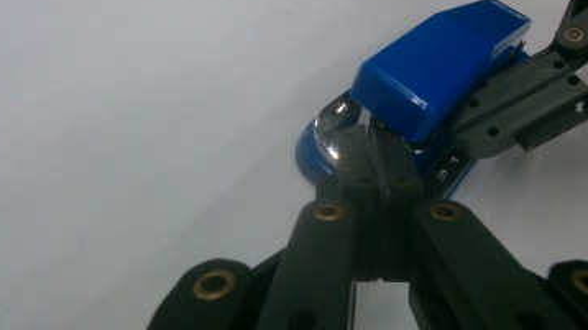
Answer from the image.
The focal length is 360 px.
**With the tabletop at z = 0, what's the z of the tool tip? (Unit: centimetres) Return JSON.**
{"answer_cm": 2.4}

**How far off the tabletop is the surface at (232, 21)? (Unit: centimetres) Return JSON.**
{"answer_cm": 0.0}

